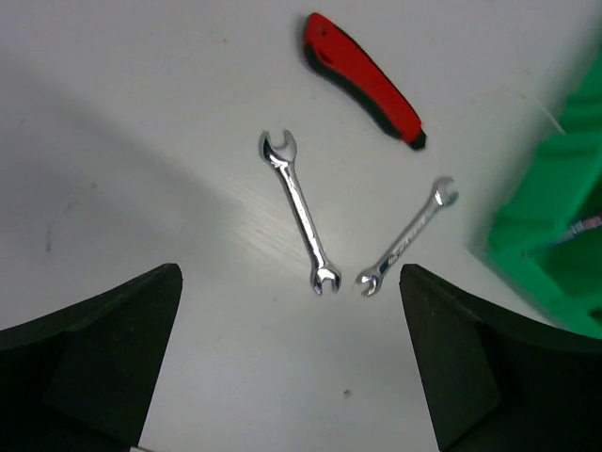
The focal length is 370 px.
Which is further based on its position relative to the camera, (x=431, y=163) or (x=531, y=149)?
(x=531, y=149)

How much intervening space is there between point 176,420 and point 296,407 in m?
0.110

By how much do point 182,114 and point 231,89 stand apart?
0.046 metres

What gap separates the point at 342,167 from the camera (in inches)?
13.48

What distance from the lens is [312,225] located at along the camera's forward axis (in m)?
0.336

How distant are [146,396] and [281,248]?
217 millimetres

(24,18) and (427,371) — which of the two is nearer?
(427,371)

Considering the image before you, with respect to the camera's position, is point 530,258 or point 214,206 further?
point 530,258

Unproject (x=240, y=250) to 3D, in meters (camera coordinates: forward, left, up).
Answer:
(0.316, 0.054, -0.016)

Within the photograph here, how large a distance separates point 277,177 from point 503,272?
295 millimetres

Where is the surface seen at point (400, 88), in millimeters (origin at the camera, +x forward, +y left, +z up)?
(356, -94, 138)

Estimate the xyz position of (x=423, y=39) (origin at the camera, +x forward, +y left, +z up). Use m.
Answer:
(0.360, -0.119, 0.190)

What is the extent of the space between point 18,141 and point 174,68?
0.122 m

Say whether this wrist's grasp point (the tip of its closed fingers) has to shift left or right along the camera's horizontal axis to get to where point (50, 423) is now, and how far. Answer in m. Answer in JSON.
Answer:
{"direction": "left", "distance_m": 0.046}

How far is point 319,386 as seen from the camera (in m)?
0.357

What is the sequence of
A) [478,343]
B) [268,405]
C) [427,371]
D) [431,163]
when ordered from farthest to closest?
[431,163], [268,405], [427,371], [478,343]

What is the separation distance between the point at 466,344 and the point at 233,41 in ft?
0.959

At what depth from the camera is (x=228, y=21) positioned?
0.295 meters

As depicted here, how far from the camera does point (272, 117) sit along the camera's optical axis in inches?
12.40

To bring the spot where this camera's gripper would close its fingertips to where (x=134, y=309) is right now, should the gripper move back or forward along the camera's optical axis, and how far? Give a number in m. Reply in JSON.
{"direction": "back", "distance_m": 0.040}

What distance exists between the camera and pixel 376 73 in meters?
0.322

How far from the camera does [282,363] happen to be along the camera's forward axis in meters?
0.340

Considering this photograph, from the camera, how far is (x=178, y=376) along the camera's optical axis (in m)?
0.308

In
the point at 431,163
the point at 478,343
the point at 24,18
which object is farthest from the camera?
the point at 431,163

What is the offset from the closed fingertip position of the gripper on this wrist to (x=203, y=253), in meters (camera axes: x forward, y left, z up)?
(0.156, 0.077, -0.002)

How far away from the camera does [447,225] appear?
0.392 metres

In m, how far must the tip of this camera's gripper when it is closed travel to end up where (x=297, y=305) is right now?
0.197
